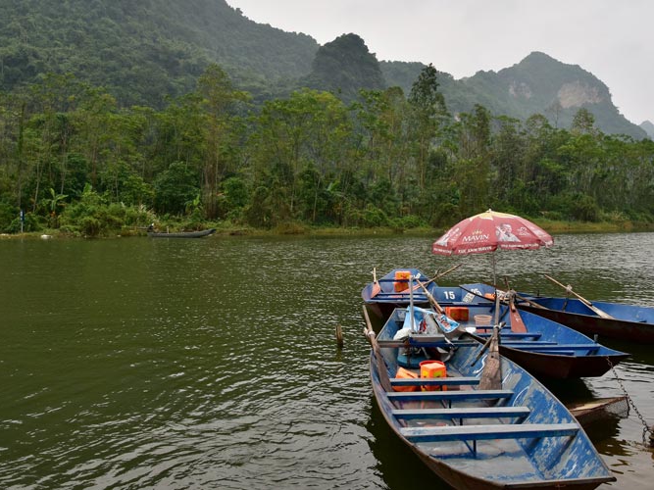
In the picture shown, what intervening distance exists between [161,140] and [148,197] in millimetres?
9791

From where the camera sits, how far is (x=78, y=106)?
57.4 metres

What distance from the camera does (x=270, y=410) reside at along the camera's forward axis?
27.3 feet

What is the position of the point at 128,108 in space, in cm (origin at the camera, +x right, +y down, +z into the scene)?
(-3059, -2119, 7732)

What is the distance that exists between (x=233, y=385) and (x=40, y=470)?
357cm

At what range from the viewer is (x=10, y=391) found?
9184 mm

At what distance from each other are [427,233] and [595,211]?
93.0 feet

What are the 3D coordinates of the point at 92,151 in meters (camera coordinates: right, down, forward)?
(-25.70, -10.30, 55.02)

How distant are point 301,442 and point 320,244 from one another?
33534 millimetres

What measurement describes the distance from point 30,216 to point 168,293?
3556cm

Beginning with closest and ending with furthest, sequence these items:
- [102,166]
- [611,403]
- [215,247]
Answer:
1. [611,403]
2. [215,247]
3. [102,166]

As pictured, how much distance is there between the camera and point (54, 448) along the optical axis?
707 cm

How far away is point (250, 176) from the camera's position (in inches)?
2355

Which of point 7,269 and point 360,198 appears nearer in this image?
point 7,269

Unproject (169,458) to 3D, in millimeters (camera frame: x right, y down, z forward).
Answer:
(-2134, 2891, 6752)

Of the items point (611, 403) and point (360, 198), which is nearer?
point (611, 403)

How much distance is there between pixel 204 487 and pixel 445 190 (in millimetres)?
57867

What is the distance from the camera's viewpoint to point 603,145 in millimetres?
70616

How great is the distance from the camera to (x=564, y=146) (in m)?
67.6

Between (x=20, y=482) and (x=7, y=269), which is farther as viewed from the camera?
(x=7, y=269)

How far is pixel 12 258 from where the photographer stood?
2935 centimetres

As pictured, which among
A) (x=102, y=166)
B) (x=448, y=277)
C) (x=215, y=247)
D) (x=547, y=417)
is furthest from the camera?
(x=102, y=166)

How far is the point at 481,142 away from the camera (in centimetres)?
6676
